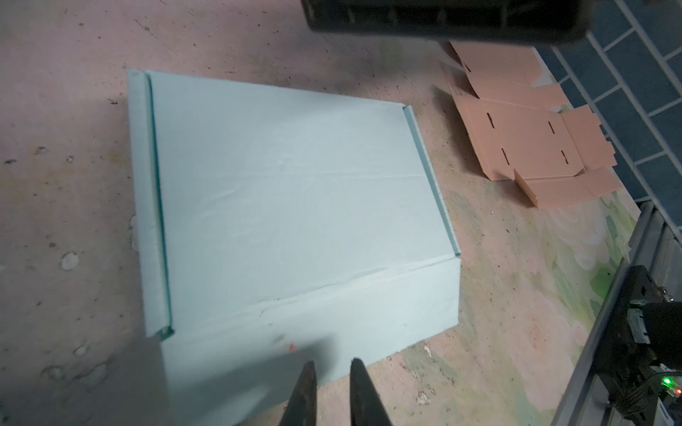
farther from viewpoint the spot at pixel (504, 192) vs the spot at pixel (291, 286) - the spot at pixel (504, 192)
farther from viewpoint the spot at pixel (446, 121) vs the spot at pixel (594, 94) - the spot at pixel (594, 94)
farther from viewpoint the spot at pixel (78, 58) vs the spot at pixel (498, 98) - the spot at pixel (498, 98)
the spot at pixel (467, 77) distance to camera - 0.30 m
